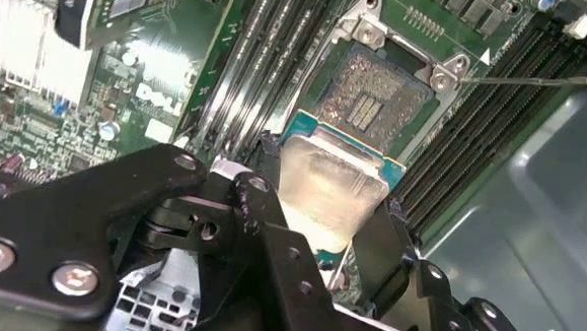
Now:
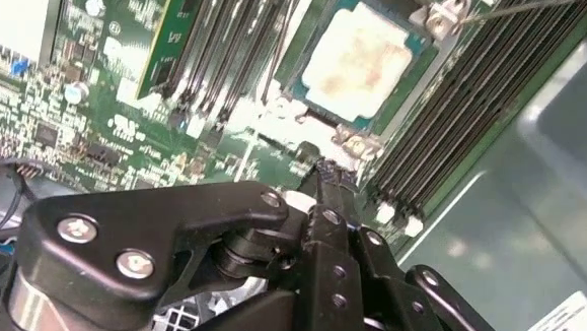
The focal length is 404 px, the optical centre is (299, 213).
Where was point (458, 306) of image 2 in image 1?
on the gripper
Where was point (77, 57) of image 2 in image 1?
[111, 99]
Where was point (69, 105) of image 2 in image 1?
[101, 140]
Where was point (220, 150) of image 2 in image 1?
hidden
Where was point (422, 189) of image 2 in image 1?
[422, 219]
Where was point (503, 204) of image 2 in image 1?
[493, 240]
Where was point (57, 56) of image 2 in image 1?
[93, 98]
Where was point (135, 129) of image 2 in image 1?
hidden
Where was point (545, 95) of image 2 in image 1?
[535, 143]
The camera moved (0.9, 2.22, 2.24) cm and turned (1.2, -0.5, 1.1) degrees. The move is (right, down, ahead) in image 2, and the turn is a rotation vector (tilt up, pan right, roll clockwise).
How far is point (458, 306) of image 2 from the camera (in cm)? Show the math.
In image 1: it moves with the camera, so can't triangulate
Estimated depth ≈ 11.1 cm
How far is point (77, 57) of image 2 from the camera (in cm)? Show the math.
In image 1: (111, 99)
Lens distortion: small
With the camera's turn undone = (111, 99) rotated by (-1.2, 0.5, -1.1) degrees = (114, 112)
Disparity in y = 112 - 57 = 55 px
Pixels from centre = 112 - 213 = -101 px
Depth = (focal length · move down - pixels from centre · move ahead) / disparity = (404 · 2.22 - (-101) · 2.24) / 55 = (896.88 - (-226.24)) / 55 = 1123.12 / 55 = 20.4 cm
